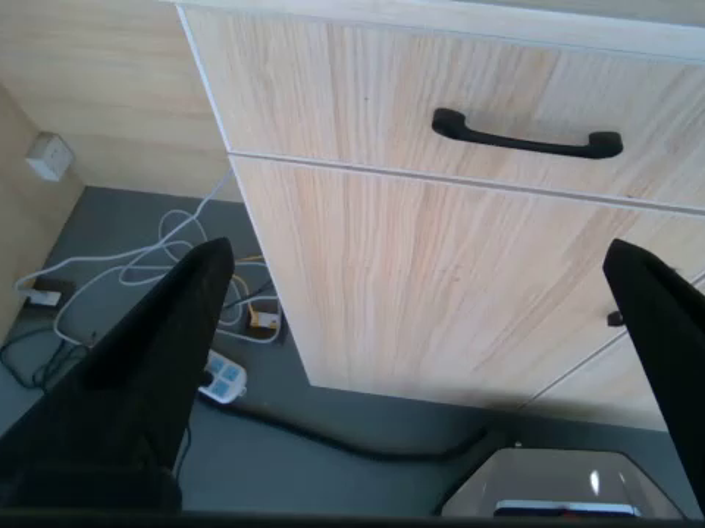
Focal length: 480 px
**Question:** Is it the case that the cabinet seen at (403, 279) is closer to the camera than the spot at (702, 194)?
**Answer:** No

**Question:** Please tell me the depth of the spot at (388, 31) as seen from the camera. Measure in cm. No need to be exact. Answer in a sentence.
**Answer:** Looking through the camera, the spot at (388, 31) is about 27 centimetres away.

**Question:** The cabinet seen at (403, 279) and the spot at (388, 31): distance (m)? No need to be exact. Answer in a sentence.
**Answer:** Measured point to point, the cabinet seen at (403, 279) and the spot at (388, 31) are 0.30 metres apart.

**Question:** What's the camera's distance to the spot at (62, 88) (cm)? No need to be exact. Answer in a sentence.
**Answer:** Along the camera's viewing axis, the spot at (62, 88) is 95 centimetres out.

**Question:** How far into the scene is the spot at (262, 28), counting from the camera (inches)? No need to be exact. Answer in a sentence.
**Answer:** From the lens, the spot at (262, 28) is about 11 inches away.

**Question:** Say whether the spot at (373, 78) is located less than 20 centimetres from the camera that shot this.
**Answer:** No

